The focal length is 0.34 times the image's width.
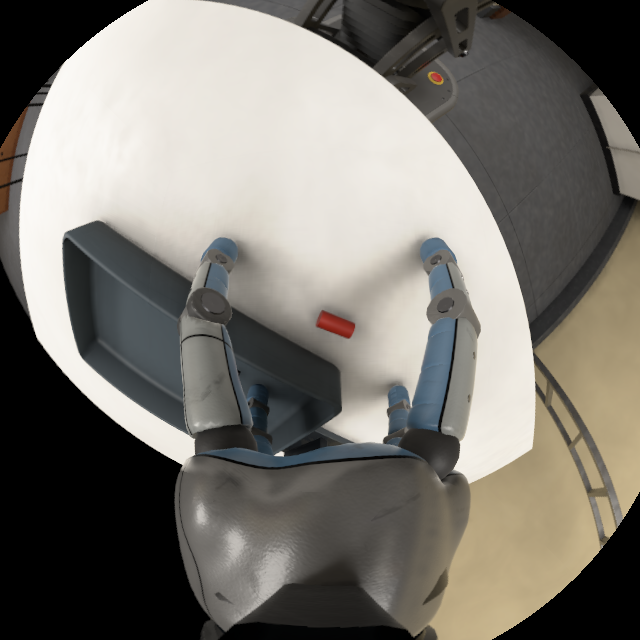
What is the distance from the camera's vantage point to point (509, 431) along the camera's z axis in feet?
0.747

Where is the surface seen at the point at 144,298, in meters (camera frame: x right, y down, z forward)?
(-0.087, -0.011, 0.084)

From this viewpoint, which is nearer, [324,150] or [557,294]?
[324,150]

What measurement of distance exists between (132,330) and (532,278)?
4.892 feet

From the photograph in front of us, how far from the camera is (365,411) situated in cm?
17.6

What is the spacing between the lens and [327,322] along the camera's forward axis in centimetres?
11.7

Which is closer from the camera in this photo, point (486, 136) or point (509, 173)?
point (486, 136)

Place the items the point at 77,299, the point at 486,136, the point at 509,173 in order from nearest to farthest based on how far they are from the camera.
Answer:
1. the point at 77,299
2. the point at 486,136
3. the point at 509,173

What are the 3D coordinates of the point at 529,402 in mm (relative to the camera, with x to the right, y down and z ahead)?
(287, 113, 185)

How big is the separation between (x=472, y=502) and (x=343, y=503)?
1394 mm

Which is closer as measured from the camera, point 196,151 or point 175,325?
point 196,151

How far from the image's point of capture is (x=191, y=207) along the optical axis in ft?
0.305

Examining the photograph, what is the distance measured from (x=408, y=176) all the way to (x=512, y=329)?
0.140m

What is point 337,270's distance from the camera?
0.111 m

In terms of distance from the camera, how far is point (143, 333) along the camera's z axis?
137mm

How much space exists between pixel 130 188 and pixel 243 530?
16.8cm

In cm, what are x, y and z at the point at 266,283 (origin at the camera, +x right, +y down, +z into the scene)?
(-2.9, -2.0, 11.7)

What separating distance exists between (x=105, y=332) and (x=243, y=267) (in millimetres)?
176

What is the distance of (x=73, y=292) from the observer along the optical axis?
91mm

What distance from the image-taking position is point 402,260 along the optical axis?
10.6 centimetres

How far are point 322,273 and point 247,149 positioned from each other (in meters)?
0.076

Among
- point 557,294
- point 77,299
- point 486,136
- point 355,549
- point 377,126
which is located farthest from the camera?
point 557,294

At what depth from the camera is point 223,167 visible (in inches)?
3.25
